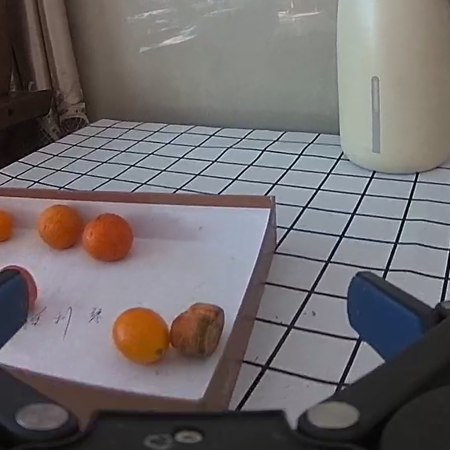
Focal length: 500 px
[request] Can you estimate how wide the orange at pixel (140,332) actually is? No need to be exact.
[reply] 4 centimeters
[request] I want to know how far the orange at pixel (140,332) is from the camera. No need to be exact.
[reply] 28 centimeters
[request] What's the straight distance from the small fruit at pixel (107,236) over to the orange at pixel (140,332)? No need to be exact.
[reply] 13 centimeters
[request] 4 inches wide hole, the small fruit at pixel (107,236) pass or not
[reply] yes
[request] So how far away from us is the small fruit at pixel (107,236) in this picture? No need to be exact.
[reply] 40 centimeters
